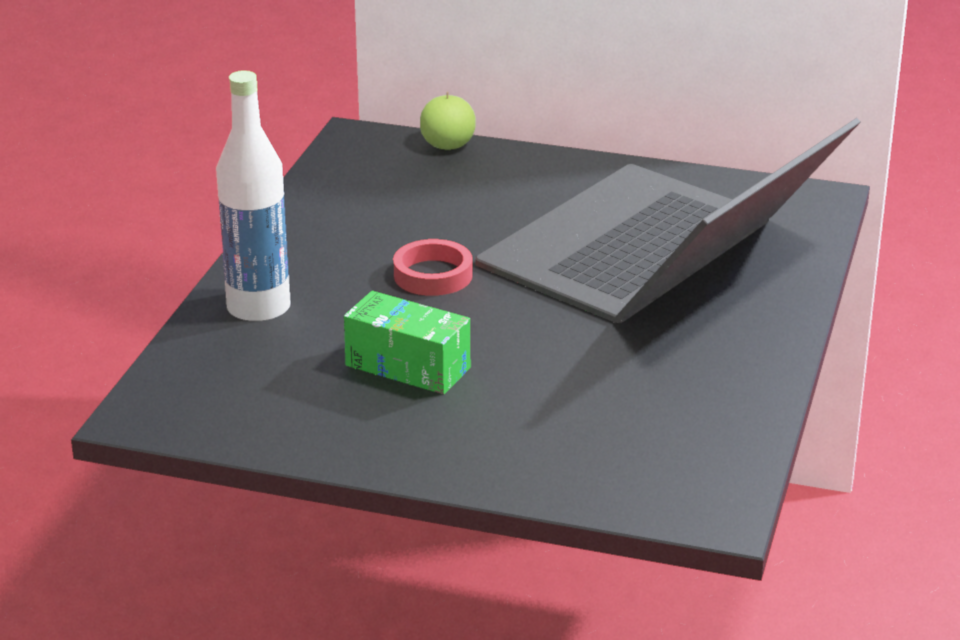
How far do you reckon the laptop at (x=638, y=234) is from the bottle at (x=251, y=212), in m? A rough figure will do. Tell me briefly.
Close to 0.5 meters.

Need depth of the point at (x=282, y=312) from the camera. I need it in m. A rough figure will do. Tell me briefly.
Its depth is about 2.5 meters.

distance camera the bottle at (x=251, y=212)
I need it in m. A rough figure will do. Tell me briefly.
About 2.4 meters.

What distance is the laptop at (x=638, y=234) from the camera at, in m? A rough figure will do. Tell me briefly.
It's 2.6 meters away.

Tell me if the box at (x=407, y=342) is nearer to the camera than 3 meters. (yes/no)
Yes.

